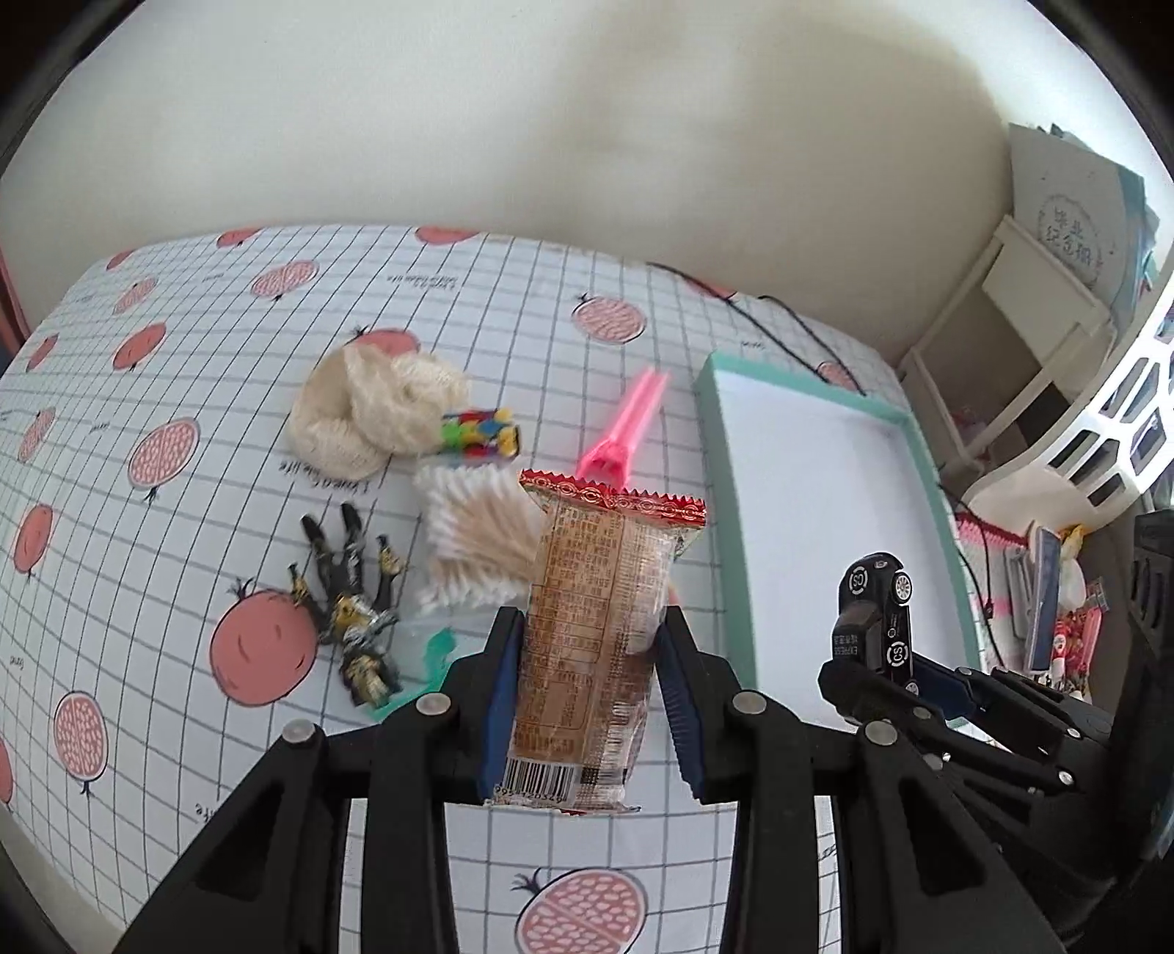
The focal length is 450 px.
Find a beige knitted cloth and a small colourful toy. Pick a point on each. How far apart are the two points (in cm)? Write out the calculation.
Beige knitted cloth: pixel (375, 412), depth ≈ 22.4 cm
Small colourful toy: pixel (481, 434), depth ≈ 23.9 cm
Offset across the image ≈ 6.0 cm
Depth offset = 23.9 − 22.4 = 1.5 cm
Straight-line distance = √(offset across the image² + depth offset²) = √(6.0² + 1.5²) = 6.2 cm
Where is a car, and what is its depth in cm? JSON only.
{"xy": [877, 610], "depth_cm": 14.4}
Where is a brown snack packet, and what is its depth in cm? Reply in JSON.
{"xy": [595, 588], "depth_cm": 11.0}
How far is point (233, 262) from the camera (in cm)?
33.5
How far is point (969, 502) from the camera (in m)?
0.348
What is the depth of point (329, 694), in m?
0.184
